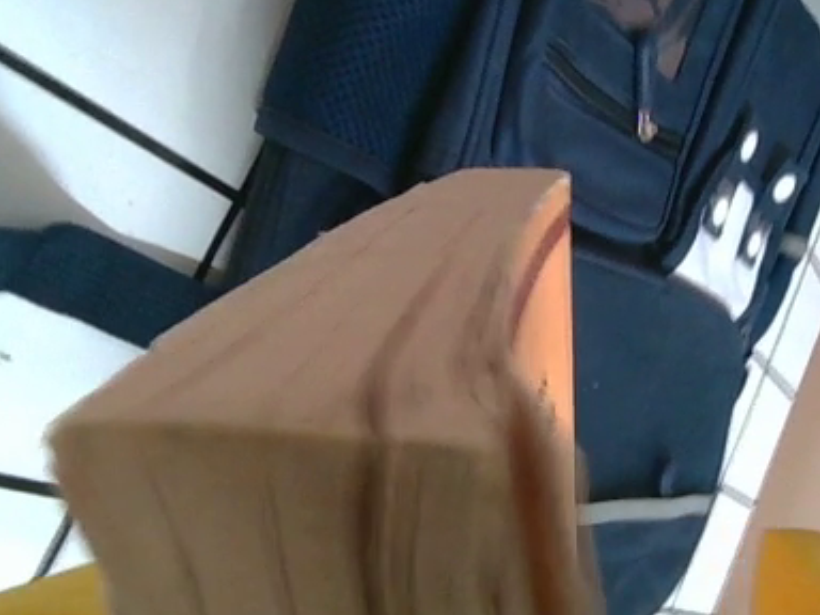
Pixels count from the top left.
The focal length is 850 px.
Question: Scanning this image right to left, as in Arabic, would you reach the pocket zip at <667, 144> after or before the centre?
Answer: Before.

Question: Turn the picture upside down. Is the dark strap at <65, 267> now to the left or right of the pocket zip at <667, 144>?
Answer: Right.

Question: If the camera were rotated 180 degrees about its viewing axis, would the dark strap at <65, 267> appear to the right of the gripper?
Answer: Yes.

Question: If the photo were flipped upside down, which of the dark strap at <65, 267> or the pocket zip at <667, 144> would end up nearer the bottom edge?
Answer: The pocket zip.

